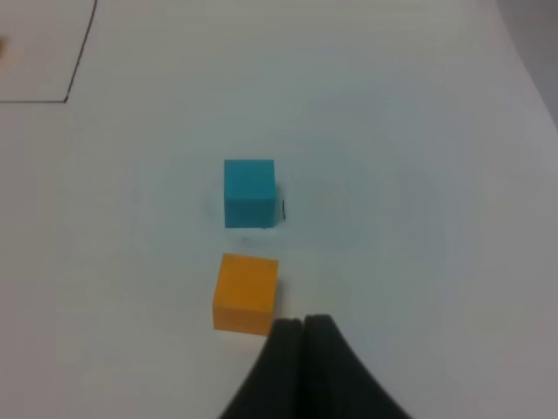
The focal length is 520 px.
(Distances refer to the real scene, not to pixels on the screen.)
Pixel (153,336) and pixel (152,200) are 12.3 centimeters apart.
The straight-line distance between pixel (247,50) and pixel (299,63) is 6.0 centimeters.
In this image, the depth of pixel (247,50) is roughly 57.6 centimeters.
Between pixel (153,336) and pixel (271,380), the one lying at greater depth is pixel (153,336).
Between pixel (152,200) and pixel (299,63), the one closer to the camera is pixel (152,200).
